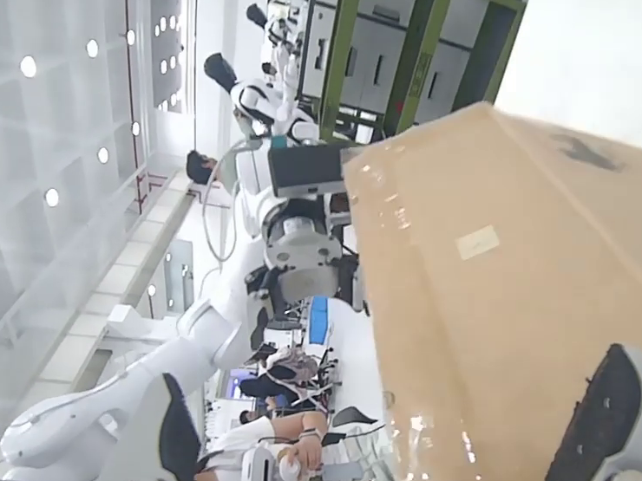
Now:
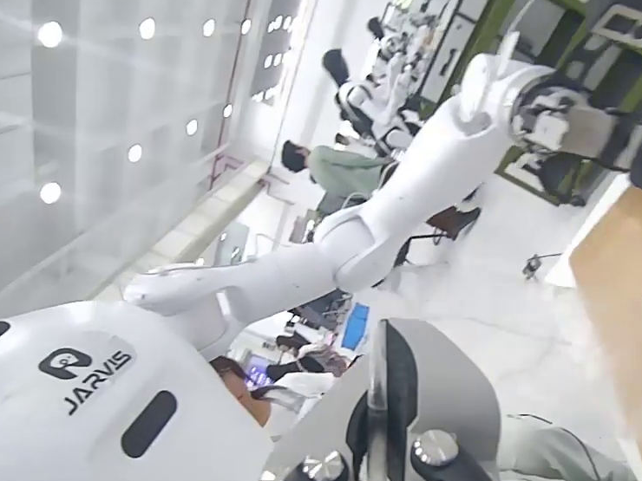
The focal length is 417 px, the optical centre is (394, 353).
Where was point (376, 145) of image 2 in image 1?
[290, 137]
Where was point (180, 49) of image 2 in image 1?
[69, 78]
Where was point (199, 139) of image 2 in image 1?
[115, 166]
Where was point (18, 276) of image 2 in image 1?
out of view
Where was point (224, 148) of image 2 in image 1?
[143, 168]
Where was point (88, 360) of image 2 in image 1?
out of view
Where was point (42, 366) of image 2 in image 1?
out of view
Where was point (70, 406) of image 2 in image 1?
out of view
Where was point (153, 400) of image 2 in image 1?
out of view
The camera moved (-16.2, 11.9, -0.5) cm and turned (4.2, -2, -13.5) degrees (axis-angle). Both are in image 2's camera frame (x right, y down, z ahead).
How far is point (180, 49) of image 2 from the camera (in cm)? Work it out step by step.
Same point in image 1: (69, 78)
Lens distortion: too large to triangulate
Depth by eye ≈ 476.3 cm
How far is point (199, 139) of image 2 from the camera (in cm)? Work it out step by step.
Same point in image 1: (115, 166)
Lens distortion: too large to triangulate
Depth by eye ≈ 577.0 cm
